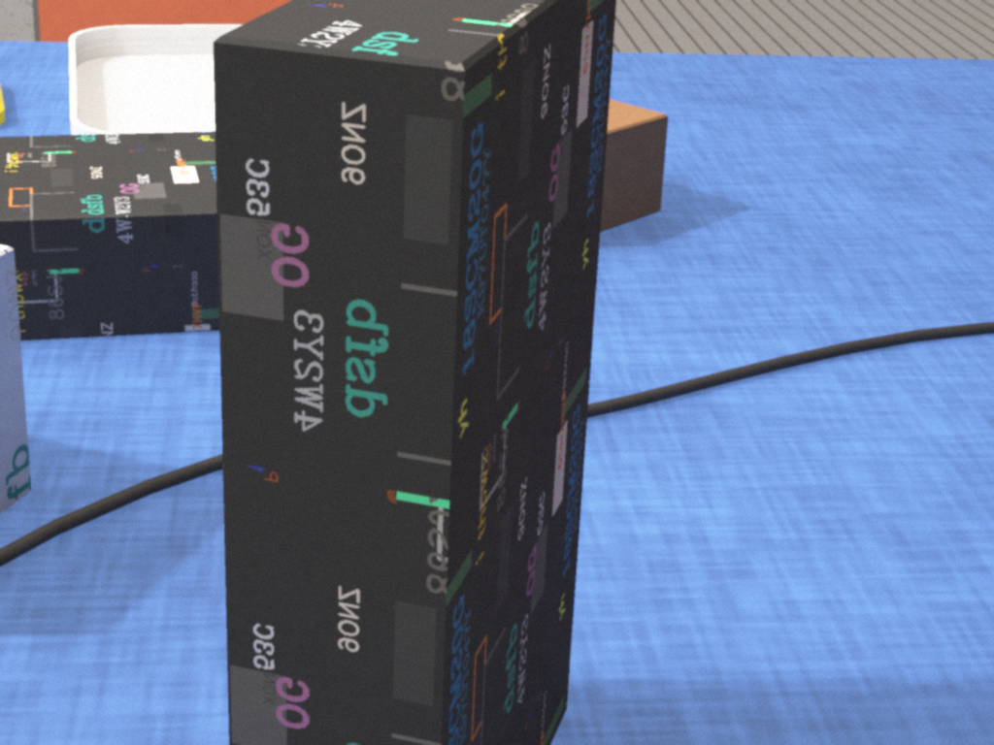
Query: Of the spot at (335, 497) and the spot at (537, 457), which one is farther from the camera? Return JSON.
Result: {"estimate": "spot at (537, 457)"}
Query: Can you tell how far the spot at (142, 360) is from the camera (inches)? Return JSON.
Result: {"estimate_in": 21.0}
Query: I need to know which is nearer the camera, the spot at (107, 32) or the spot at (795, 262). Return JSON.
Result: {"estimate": "spot at (795, 262)"}
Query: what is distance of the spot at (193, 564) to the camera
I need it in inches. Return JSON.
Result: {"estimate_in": 16.7}
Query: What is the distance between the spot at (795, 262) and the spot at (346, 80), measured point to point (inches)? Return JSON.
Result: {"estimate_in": 16.7}
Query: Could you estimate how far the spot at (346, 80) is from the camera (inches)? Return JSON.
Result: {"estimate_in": 9.2}
